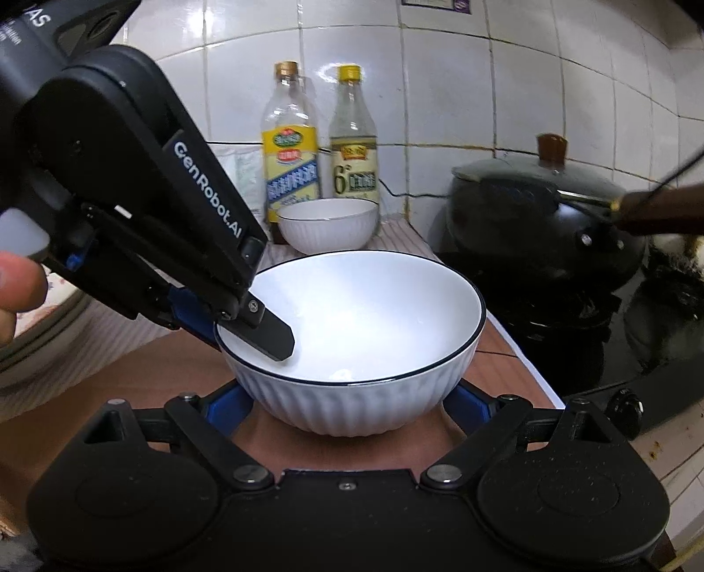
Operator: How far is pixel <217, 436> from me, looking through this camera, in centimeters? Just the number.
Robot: 7.0
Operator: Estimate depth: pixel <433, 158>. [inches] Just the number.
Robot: 18.2
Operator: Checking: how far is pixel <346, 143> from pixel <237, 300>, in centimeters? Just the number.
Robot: 34.8
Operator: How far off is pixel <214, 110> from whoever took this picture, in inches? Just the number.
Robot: 16.0
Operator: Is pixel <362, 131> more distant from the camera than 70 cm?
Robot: No
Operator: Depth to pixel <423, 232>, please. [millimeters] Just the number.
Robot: 517
